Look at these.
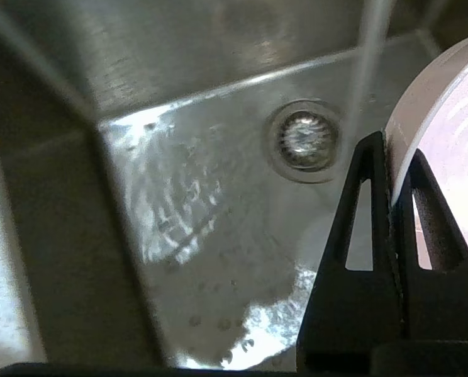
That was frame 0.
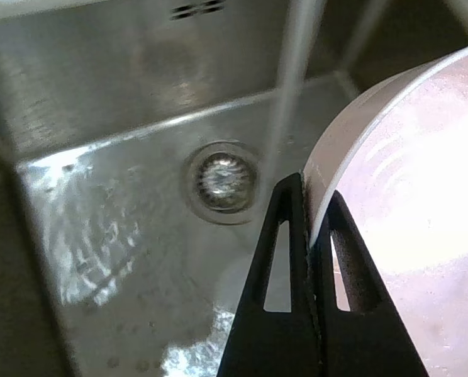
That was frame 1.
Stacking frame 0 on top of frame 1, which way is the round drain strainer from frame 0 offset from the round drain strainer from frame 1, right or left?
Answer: right
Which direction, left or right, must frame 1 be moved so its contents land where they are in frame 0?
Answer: right
